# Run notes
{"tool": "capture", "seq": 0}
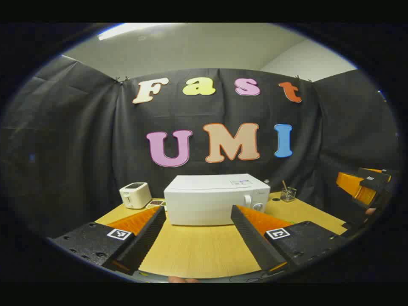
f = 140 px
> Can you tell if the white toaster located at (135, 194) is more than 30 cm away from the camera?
Yes.
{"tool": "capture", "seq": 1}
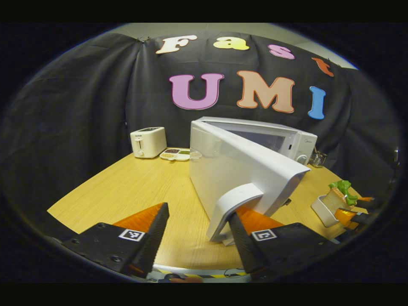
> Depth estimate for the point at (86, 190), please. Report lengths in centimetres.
31.5 cm.
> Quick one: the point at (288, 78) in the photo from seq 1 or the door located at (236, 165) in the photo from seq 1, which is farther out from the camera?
The point at (288, 78) in the photo from seq 1.
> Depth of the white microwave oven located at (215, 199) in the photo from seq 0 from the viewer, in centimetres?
46.2 cm.
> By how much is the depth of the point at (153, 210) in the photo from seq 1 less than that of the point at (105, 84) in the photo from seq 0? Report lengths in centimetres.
57.8 cm.
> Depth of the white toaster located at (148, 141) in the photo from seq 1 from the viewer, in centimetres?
59.3 cm.
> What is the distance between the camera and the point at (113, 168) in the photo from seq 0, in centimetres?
80.2 cm.
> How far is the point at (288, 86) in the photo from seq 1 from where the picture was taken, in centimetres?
58.2 cm.
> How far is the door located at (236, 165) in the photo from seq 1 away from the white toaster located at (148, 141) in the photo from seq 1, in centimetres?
53.1 cm.
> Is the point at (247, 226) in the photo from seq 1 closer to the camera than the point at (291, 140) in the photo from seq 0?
Yes.
